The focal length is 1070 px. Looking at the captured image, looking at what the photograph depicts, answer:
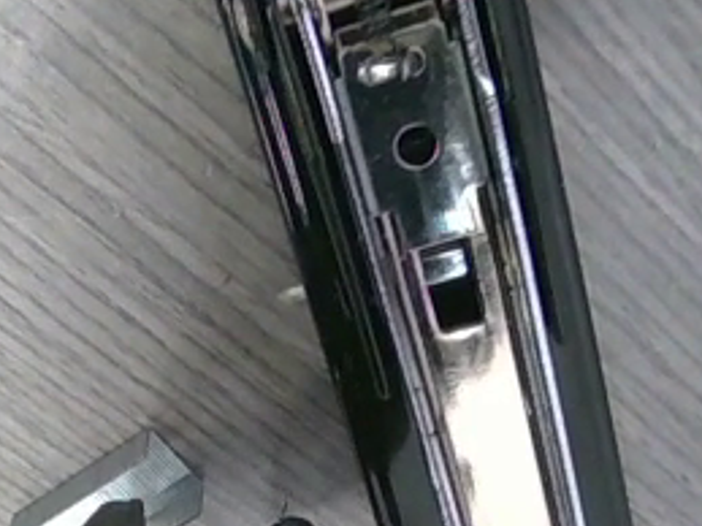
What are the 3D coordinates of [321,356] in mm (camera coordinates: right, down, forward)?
(-4, 13, 145)

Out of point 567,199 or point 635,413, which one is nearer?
point 567,199

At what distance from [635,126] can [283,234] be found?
44 millimetres

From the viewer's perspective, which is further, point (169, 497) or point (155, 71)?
point (169, 497)

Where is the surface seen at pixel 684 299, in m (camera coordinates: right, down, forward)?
(0.043, 0.005, 0.145)

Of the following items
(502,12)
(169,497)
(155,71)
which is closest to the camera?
(502,12)

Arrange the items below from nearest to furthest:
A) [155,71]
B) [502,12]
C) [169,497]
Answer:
[502,12]
[155,71]
[169,497]

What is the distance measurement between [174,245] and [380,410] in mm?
36

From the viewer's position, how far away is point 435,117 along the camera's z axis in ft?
0.342

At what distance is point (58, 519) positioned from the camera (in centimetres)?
15.0

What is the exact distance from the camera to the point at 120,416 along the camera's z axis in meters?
0.146

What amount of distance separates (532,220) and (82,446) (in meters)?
0.074

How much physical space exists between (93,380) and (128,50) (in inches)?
1.79

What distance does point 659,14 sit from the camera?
0.130 meters

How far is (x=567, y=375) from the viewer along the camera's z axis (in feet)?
0.389

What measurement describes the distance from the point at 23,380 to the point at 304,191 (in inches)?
2.25

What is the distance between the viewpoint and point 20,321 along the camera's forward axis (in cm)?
13.9

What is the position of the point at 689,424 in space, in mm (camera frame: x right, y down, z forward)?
(47, 23, 153)

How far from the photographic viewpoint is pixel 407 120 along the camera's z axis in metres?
0.104

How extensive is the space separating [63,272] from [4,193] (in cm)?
1.3

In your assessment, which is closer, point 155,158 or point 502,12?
point 502,12

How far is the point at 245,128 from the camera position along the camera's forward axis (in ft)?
0.429

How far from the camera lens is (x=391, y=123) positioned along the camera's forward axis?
4.09 inches
